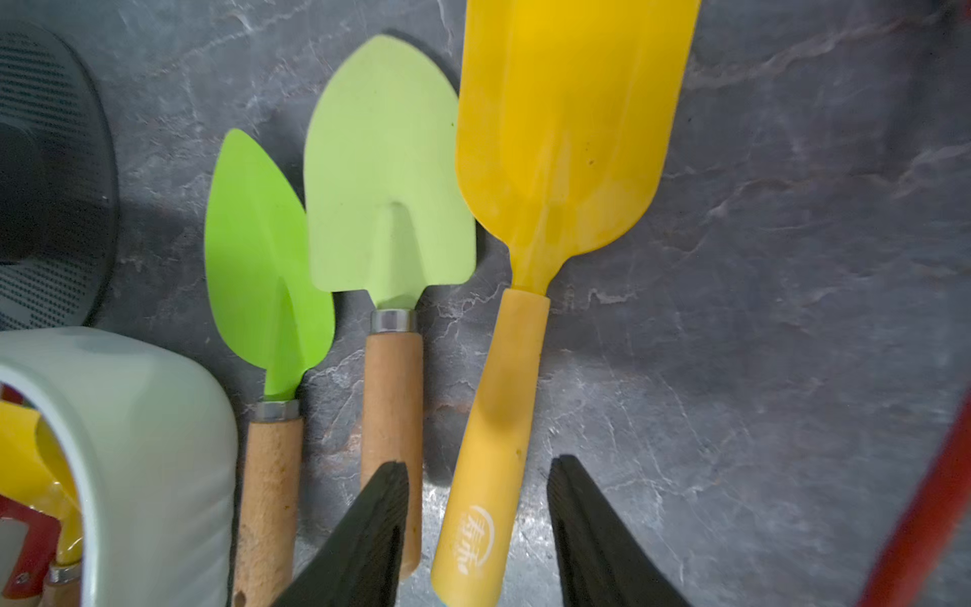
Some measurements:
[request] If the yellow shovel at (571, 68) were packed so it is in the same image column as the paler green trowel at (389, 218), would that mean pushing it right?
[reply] No
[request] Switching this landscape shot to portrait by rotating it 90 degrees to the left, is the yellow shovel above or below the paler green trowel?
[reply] Above
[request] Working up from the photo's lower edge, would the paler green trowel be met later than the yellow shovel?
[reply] No
